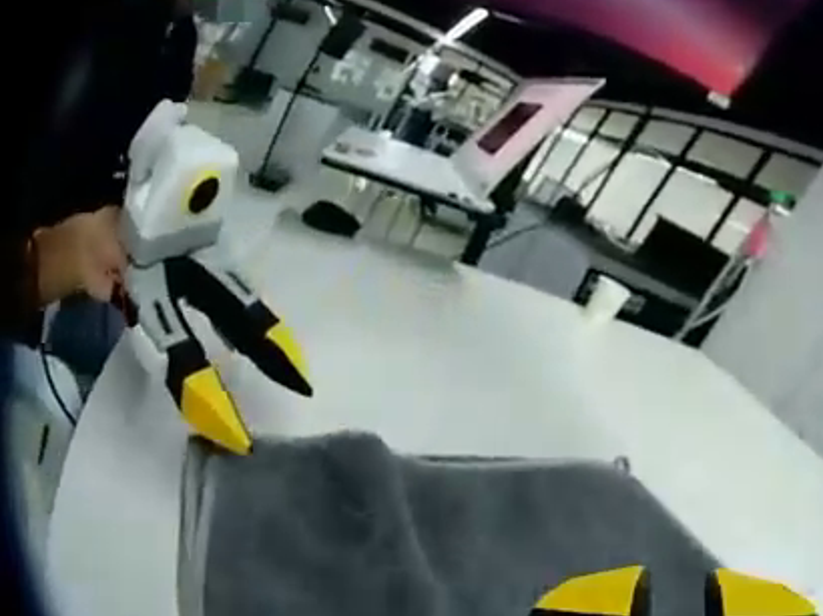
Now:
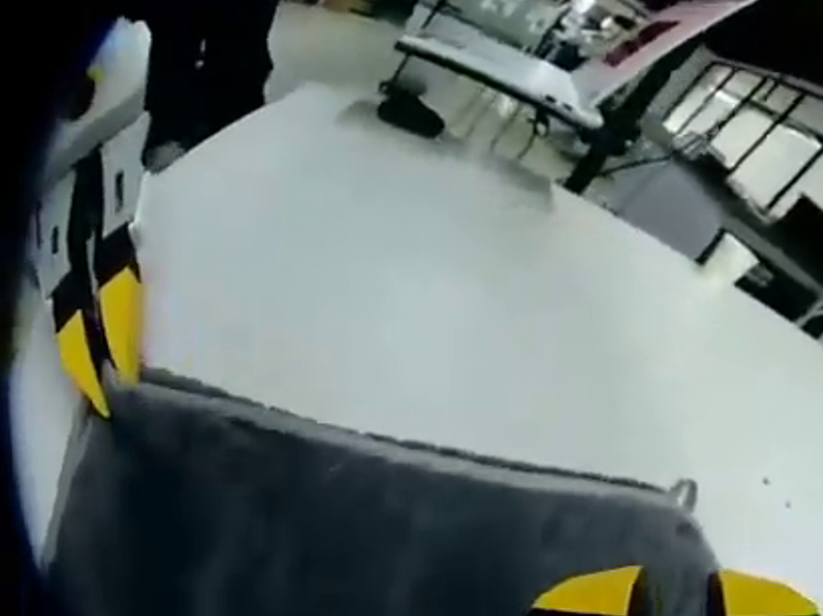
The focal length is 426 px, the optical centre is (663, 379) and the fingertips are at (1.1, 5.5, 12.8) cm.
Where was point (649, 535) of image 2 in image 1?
[621, 518]
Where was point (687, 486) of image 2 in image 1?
[622, 461]
